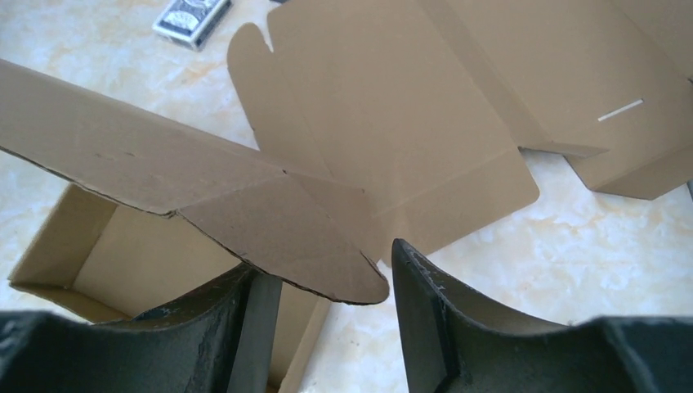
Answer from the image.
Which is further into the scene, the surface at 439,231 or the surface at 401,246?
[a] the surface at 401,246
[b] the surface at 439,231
[b]
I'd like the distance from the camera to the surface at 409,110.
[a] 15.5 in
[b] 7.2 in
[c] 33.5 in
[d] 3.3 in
[a]
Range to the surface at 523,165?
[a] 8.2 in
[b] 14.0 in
[b]
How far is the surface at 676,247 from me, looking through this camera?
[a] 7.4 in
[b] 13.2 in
[b]
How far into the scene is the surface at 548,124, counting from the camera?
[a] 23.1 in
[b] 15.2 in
[b]
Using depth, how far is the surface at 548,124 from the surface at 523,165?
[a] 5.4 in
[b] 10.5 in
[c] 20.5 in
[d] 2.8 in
[d]
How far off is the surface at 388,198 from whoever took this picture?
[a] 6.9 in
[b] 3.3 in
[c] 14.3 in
[c]
